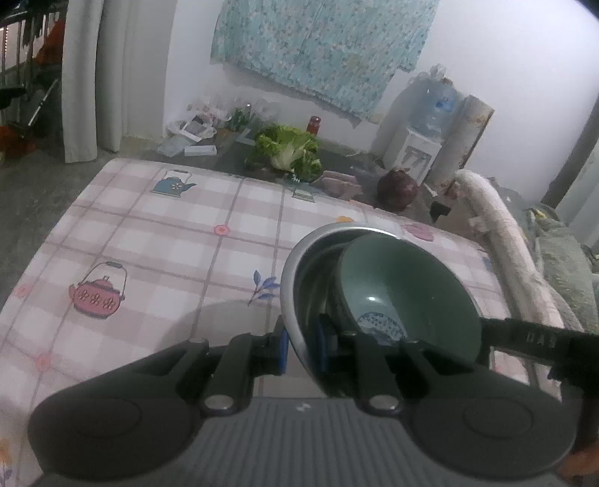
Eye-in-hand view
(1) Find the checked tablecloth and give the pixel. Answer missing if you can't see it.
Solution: (169, 232)
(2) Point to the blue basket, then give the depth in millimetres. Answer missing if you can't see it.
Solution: missing
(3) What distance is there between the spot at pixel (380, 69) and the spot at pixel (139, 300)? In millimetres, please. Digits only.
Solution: 1953
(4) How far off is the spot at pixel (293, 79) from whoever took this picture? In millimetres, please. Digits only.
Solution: 1639
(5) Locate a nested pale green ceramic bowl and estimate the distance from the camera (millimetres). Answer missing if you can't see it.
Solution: (404, 285), 207 mm
